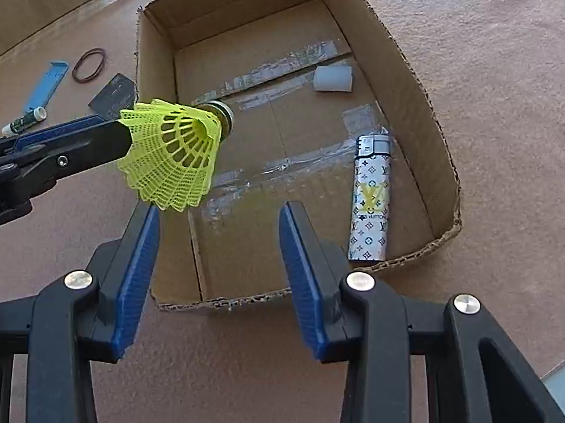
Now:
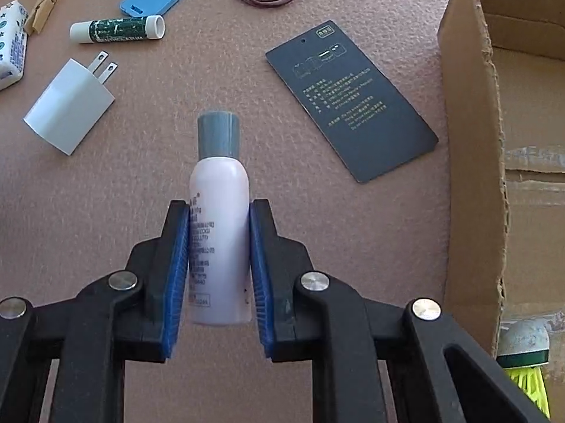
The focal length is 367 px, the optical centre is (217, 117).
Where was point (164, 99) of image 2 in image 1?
hidden
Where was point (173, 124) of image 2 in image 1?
hidden
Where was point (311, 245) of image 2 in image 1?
[115, 183]
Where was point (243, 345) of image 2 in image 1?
[95, 244]
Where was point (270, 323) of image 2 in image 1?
on the gripper
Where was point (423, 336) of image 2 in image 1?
on the gripper
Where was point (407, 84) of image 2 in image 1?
hidden
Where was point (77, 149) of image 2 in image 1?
hidden
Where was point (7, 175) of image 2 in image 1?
out of view
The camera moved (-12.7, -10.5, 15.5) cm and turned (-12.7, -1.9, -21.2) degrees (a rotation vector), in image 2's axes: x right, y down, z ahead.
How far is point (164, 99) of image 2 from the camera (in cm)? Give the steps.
Match in image 1: hidden, so can't triangulate
Depth ≈ 21.7 cm
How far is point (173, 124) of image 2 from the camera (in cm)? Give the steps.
Match in image 1: hidden, so can't triangulate
Depth ≈ 20.8 cm
